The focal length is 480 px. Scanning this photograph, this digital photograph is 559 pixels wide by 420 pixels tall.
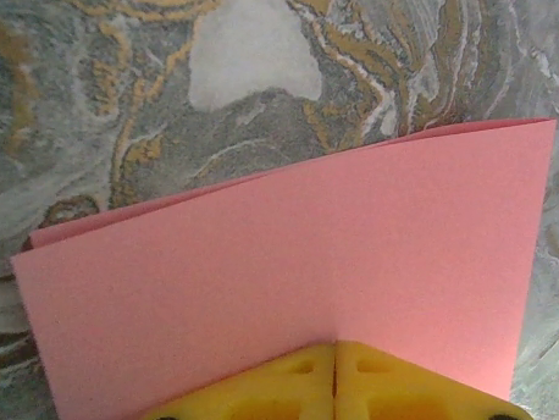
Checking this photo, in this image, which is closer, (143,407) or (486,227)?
(143,407)

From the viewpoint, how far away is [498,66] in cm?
9.7

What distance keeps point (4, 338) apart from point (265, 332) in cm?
3.6

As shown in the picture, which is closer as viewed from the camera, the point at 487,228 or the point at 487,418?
the point at 487,418

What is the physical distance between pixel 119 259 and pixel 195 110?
2.2 centimetres

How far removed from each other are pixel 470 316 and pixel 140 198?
0.084 m

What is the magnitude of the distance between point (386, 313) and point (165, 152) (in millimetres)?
55

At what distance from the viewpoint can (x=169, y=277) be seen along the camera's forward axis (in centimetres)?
6.8

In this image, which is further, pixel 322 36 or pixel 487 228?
pixel 487 228

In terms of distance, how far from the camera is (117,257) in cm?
6.3

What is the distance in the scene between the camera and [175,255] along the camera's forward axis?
6.7cm

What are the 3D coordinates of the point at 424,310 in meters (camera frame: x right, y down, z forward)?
(0.031, 0.022, 0.101)

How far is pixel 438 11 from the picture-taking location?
0.082 m

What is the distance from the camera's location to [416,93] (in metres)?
0.085

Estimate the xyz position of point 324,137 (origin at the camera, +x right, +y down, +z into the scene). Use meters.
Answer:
(0.007, -0.012, 0.077)

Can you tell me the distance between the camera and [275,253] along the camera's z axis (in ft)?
0.250

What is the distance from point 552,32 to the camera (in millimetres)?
104

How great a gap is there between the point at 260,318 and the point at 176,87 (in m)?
0.038

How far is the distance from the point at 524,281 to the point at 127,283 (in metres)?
0.100

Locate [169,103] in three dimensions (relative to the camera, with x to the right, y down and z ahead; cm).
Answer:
(-1.4, -1.4, 6.2)

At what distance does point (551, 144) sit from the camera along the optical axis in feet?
0.352
